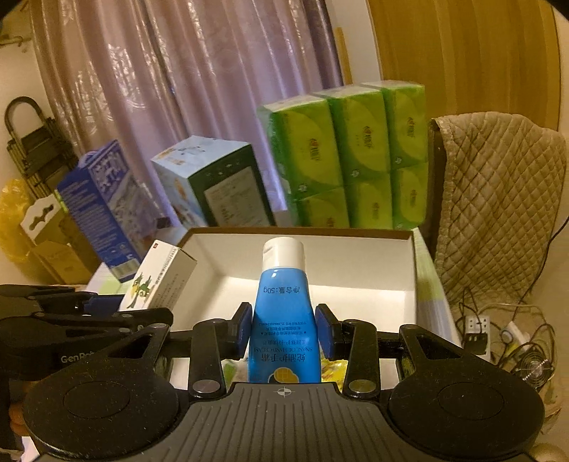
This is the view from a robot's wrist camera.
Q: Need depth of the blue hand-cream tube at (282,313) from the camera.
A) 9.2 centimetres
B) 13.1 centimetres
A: B) 13.1 centimetres
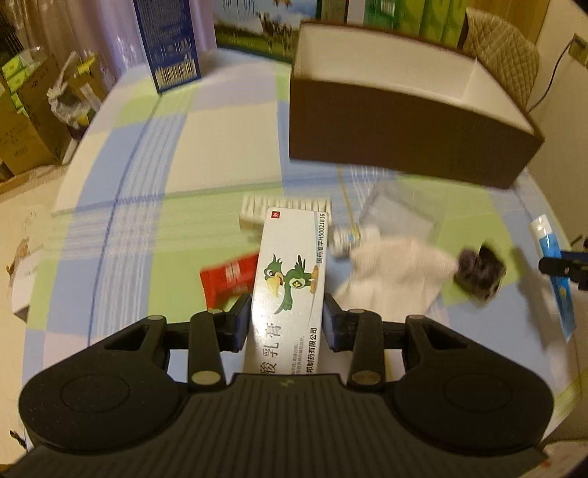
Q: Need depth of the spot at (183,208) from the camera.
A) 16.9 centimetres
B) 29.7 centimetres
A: B) 29.7 centimetres
